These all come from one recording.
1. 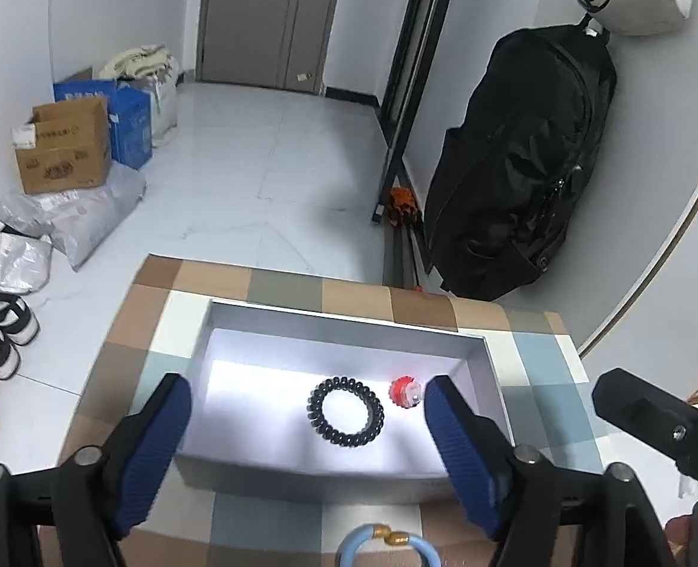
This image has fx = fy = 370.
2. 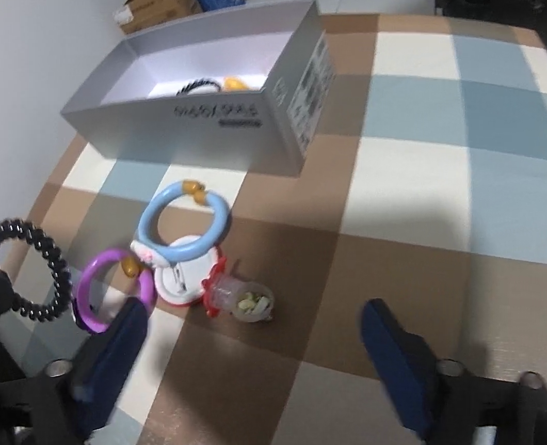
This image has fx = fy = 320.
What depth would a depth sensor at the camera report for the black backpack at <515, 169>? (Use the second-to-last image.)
I'd say 432 millimeters.

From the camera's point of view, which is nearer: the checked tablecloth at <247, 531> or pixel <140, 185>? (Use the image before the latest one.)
The checked tablecloth at <247, 531>, it seems.

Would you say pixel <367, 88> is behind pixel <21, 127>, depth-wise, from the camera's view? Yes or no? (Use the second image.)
no

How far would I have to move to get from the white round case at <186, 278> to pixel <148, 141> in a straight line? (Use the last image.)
Around 95 millimeters, point to point.

